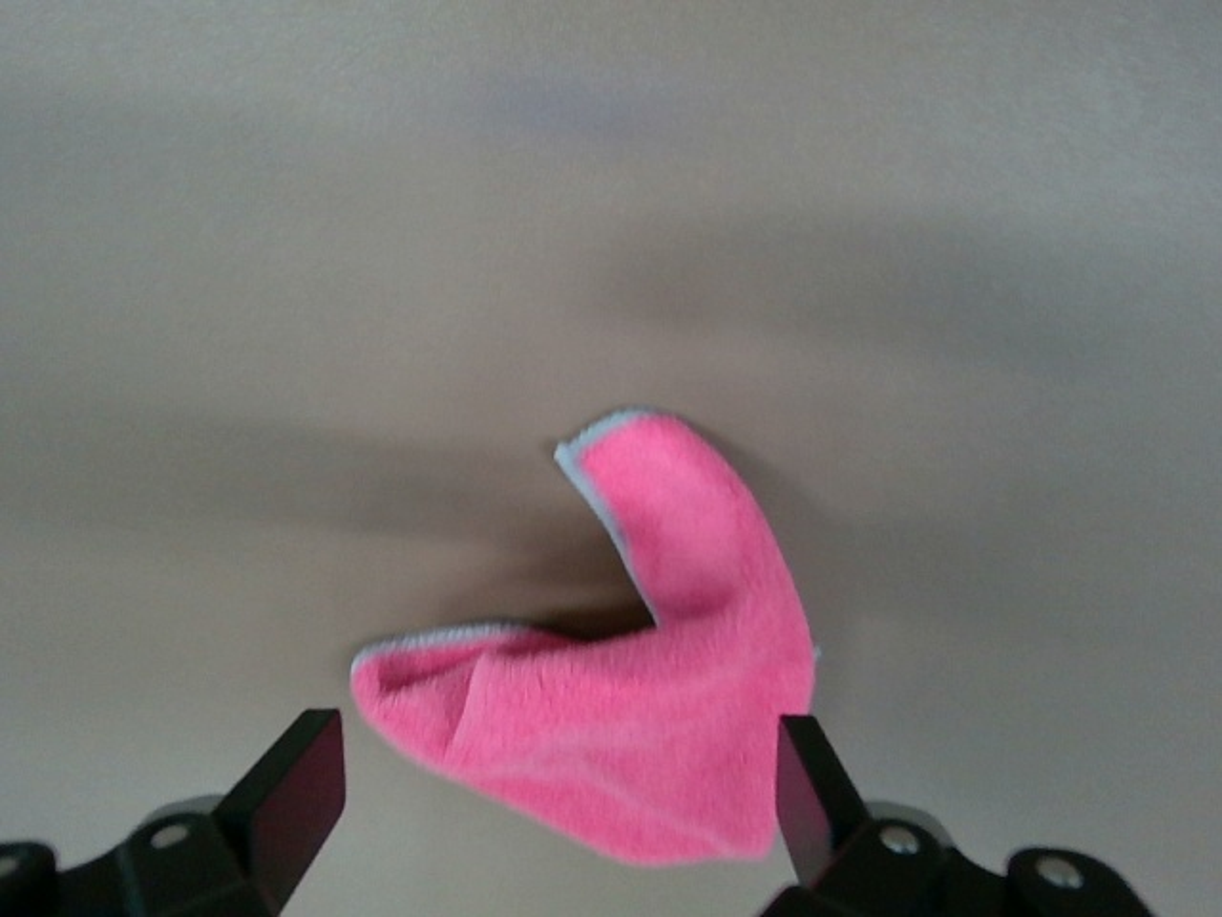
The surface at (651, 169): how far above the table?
Approx. 0.0 inches.

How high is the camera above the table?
Approx. 8.9 inches.

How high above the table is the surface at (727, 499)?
Approx. 0.9 inches.

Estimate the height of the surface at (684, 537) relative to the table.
Approx. 0.9 inches.

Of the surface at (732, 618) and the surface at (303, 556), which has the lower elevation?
The surface at (303, 556).

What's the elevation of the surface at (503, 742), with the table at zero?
Approx. 1.9 inches.

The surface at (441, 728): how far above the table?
Approx. 1.5 inches.

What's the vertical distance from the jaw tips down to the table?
Approx. 4.0 inches.

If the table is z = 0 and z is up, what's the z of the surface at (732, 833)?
Approx. 1.0 inches.

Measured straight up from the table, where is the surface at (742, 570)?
Approx. 1.5 inches.

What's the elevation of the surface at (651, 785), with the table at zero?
Approx. 1.1 inches.

